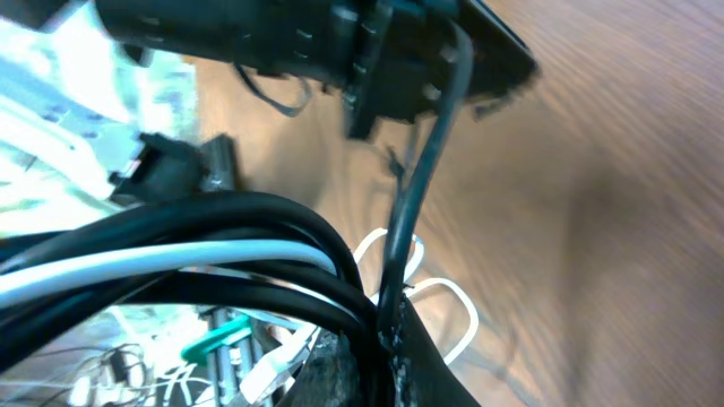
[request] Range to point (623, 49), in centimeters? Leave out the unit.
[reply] 42.9
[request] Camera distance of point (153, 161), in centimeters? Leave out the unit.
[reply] 35.2
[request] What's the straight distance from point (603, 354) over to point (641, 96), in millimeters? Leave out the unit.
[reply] 278
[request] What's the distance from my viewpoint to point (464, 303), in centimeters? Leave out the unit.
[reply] 33.3
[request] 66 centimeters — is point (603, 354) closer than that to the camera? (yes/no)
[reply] Yes
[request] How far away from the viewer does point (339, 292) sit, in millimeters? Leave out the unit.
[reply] 88
